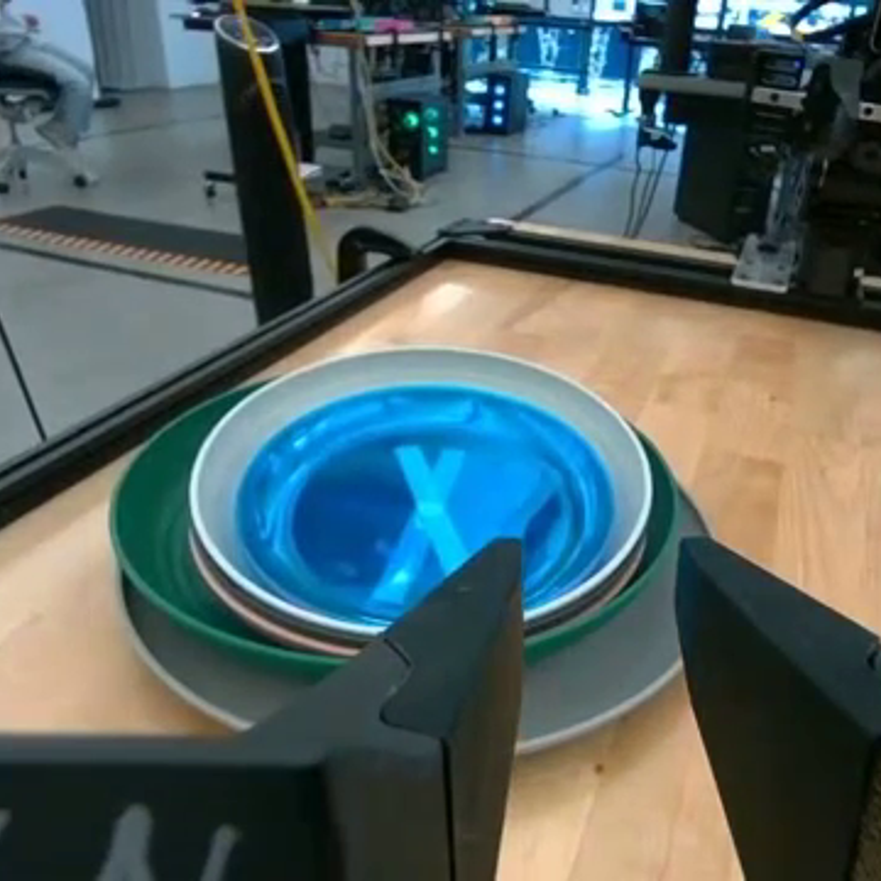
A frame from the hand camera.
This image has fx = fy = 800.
The large grey plate @ (216, 679): left or right of the hand? Answer in a sentence.
Answer:
Compared with the jaws, the large grey plate @ (216, 679) is off to the left.
Verify: TCP axis passes within 5cm of the translucent bright blue plate @ (375, 502). Answer yes or no.
Answer:
no
fingertips—the dark green plate @ (143, 527) distance? Answer in a sentence.
Answer:
From the fingertips, the distance to the dark green plate @ (143, 527) comes to 28.5cm.
Please estimate how far the translucent bright blue plate @ (375, 502) lies ahead of the gripper tips along its pointing axis. Answer in a sentence.
Answer:
The fingertips would draw level with the translucent bright blue plate @ (375, 502) after a forward move of 22.3cm.
